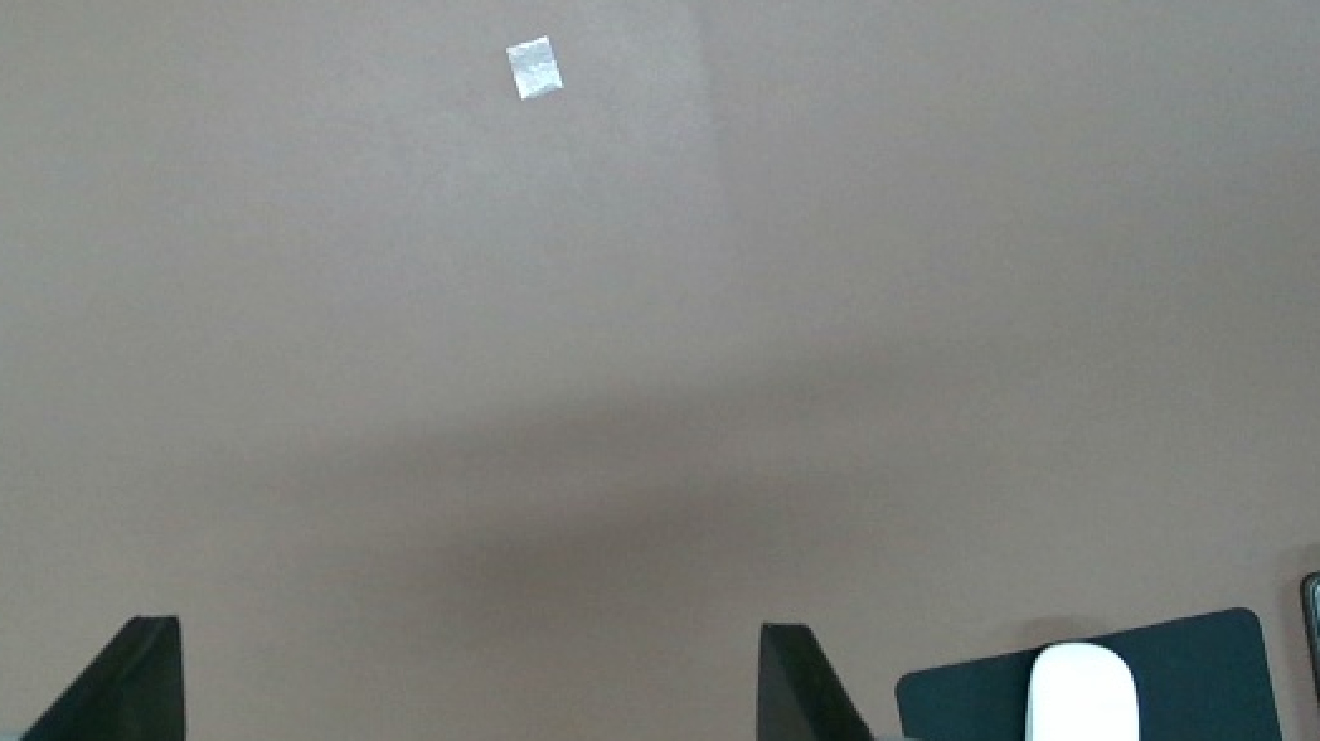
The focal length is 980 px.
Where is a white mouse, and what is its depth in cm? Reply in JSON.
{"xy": [1081, 732], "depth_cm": 53.4}
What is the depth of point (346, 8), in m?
0.54
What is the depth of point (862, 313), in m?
0.54
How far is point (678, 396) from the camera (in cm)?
54.7
